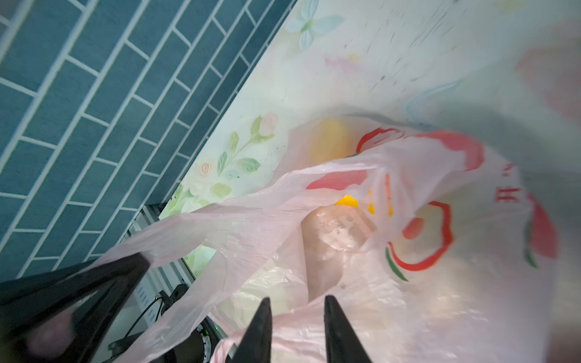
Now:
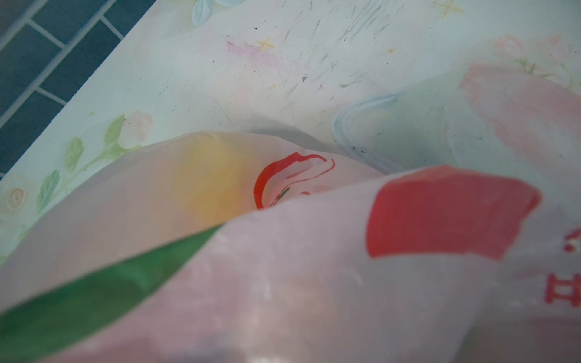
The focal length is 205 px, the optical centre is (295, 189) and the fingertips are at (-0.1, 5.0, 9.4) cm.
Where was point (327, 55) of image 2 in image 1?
[400, 59]
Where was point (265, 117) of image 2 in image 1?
[355, 107]
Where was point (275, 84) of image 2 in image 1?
[360, 84]
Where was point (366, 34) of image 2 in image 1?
[433, 38]
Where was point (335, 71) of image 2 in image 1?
[406, 70]
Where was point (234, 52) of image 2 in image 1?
[330, 65]
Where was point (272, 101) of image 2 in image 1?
[359, 96]
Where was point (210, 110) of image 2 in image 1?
[315, 106]
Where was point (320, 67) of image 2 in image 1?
[395, 68]
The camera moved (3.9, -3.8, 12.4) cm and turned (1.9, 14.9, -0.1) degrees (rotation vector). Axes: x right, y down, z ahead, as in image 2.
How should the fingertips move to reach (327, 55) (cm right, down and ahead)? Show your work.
In image 1: (400, 59)
Lens distortion: small, but non-square pixels can throw off triangulation
Estimated depth ≈ 22.4 cm
Right of the camera ≈ 3.5 cm
Down from the camera ≈ -13.8 cm
Offset = (right, down, depth) - fingertips = (3.5, -13.8, 22.4) - (-0.1, 5.0, 9.4) = (3.6, -18.8, 13.0) cm
Would closing now pinch that exact spot? no
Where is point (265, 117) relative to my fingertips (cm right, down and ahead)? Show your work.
In image 1: (355, 107)
Lens distortion: small
Corrected for the turn = (355, 107) rotated by (-1.9, -14.9, 0.1) degrees = (300, 118)
Shift in x = 300 - 265 = 35 px
Pixels from centre = 300 - 295 = 5 px
Depth = (focal length × move right - pixels from centre × move ahead) / shift = (205 × 3.9 - 5 × 12.4) / 35 = (799.5 - 62) / 35 = 737.5 / 35 = 21.1 cm
Right of the camera ≈ -3.1 cm
Down from the camera ≈ -6.9 cm
Offset = (right, down, depth) - fingertips = (-3.1, -6.9, 21.1) - (-0.1, 5.0, 9.4) = (-3.0, -11.9, 11.7) cm
Would closing now pinch that exact spot? no
